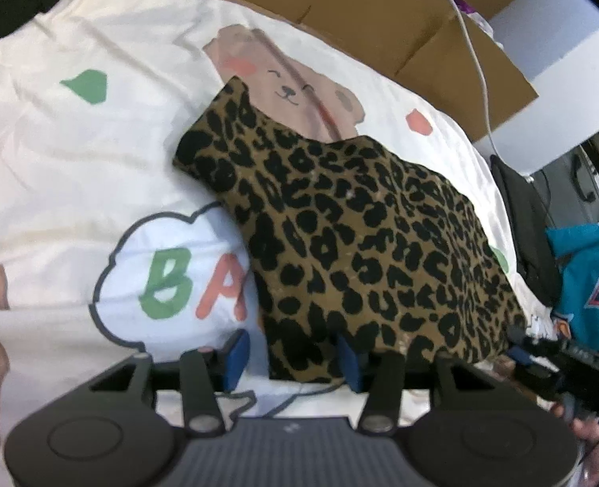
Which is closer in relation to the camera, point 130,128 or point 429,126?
point 130,128

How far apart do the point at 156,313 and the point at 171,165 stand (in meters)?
0.098

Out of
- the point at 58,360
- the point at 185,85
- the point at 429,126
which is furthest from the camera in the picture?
the point at 429,126

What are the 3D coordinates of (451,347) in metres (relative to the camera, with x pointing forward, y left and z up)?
(0.197, -0.119, -0.078)

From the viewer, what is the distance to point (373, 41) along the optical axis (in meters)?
0.445

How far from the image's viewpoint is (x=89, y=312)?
11.9 cm

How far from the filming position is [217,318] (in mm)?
150

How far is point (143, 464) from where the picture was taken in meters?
0.039

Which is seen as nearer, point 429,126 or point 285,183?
point 285,183

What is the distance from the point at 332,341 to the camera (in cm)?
16.4

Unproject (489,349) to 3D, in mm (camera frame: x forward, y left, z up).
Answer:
(232, -188, -99)

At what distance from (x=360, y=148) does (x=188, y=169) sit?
0.145 m

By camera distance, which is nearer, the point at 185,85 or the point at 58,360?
the point at 58,360

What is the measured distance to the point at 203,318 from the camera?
0.147 metres

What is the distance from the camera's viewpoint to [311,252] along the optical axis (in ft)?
0.625

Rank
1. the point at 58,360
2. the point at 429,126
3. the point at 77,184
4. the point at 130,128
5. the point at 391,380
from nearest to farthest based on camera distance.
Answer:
the point at 391,380 → the point at 58,360 → the point at 77,184 → the point at 130,128 → the point at 429,126

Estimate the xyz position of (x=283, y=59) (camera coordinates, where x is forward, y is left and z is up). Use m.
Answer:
(0.298, 0.017, 0.218)

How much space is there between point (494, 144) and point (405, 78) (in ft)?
0.846

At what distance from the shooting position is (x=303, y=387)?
0.503ft

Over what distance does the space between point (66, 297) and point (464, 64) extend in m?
0.642

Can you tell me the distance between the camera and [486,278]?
0.939ft

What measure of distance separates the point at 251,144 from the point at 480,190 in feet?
1.338

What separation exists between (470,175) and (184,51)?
1.503 feet
